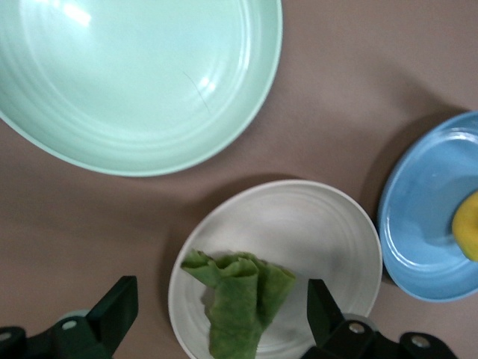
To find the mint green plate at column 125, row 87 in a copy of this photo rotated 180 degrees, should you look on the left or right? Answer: right
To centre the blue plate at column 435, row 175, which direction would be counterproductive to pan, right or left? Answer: left
